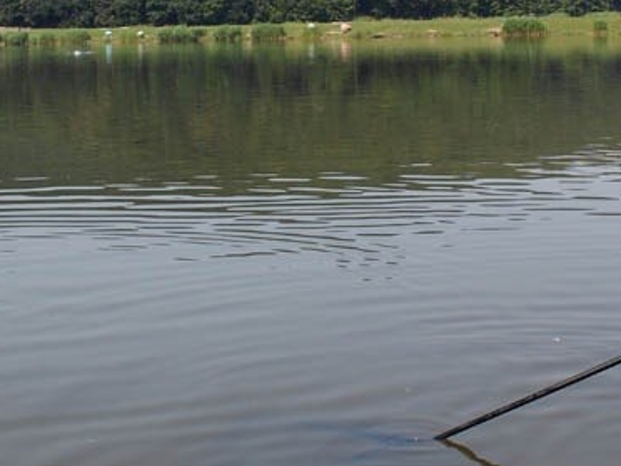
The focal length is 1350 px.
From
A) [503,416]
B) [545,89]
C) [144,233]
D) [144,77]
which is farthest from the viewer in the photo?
[144,77]

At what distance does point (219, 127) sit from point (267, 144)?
11.9 feet

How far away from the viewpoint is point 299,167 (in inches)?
744

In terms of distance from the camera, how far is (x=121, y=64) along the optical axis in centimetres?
6190

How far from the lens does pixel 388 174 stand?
1796cm

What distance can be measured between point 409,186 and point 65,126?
12.2 metres

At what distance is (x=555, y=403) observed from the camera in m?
7.33

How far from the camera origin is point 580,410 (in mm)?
7168

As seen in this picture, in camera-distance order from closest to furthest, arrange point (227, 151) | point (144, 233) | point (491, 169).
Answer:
1. point (144, 233)
2. point (491, 169)
3. point (227, 151)

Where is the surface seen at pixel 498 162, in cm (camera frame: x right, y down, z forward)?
(263, -99, 1892)

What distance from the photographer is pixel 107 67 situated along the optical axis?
57996mm

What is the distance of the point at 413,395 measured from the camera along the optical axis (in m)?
7.66

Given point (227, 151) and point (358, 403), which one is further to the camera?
point (227, 151)

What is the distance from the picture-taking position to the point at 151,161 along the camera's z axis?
66.9ft

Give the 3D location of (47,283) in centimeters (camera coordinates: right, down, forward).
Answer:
(-217, 41, 1124)

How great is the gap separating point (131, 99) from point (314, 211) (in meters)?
21.1

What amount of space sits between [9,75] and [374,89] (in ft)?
67.2

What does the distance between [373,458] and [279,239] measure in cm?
655

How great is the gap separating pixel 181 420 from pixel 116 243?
19.9 ft

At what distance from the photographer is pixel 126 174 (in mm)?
18768

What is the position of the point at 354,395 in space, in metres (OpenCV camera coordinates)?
(0.25, 0.90, 7.68)

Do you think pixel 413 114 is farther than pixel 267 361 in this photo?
Yes

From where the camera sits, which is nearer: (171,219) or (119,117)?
(171,219)
